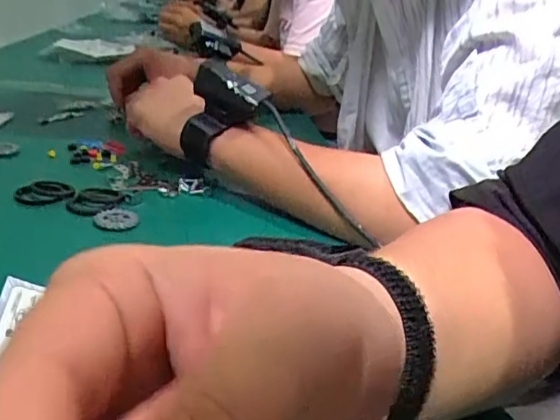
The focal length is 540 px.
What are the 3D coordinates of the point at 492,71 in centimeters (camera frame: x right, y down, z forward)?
(15.3, -10.0, 40.2)

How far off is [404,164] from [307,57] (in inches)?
18.95

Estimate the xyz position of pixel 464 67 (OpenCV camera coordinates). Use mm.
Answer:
(139, -108, 420)

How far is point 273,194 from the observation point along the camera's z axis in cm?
47.8

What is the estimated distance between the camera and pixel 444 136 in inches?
16.03

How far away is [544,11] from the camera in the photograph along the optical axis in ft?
1.265

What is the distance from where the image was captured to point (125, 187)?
1.612ft

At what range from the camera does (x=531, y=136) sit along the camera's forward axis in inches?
15.37

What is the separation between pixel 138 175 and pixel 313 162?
0.175m

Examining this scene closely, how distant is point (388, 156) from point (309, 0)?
0.698 m

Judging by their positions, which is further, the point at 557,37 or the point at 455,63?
the point at 455,63

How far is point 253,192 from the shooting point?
484 mm

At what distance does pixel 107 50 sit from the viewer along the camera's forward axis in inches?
43.26

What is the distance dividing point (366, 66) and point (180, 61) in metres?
0.239

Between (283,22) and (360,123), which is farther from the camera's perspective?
(283,22)

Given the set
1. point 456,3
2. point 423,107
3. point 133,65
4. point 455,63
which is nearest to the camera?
point 455,63

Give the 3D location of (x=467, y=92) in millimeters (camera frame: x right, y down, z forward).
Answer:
(135, -85, 402)

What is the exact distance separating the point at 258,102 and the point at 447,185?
181 millimetres

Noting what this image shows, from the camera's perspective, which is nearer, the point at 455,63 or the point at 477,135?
the point at 477,135

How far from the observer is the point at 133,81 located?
714 millimetres

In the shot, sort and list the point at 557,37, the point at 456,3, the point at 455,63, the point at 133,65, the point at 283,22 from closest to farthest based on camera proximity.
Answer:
the point at 557,37 → the point at 455,63 → the point at 456,3 → the point at 133,65 → the point at 283,22

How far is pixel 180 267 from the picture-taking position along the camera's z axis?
0.125 meters

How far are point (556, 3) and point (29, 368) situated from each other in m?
0.411
